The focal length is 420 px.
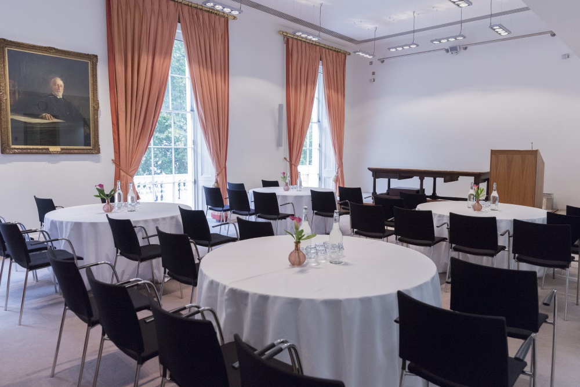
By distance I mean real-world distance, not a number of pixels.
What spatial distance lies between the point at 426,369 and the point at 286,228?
4.81m

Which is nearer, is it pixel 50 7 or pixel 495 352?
pixel 495 352

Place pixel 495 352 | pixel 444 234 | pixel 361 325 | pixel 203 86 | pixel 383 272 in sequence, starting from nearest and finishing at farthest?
pixel 495 352
pixel 361 325
pixel 383 272
pixel 444 234
pixel 203 86

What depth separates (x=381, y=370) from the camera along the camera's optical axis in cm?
213

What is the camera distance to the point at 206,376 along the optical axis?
167 centimetres

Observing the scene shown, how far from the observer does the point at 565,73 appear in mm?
8398

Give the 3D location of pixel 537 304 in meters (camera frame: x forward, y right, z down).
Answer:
(2.25, 1.33, 0.60)

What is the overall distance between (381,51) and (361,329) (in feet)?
33.3

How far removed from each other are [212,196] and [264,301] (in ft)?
16.1

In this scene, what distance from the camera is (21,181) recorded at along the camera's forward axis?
5.52m

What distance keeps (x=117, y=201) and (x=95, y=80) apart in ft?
7.47

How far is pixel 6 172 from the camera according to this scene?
5.38m

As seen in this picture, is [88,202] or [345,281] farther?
[88,202]

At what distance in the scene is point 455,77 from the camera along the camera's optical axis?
9805 mm

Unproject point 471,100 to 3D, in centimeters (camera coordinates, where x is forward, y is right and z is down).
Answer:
(961, 416, -213)

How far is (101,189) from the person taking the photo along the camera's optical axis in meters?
4.55

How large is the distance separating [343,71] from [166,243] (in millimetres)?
8661

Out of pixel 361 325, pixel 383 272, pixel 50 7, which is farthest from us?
pixel 50 7

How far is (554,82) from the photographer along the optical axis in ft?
28.0

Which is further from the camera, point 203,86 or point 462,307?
point 203,86

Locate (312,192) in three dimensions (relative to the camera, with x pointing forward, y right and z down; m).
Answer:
(6.39, 0.35, -0.01)

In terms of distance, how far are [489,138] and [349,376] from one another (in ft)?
28.7

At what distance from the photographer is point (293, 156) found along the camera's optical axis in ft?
31.0
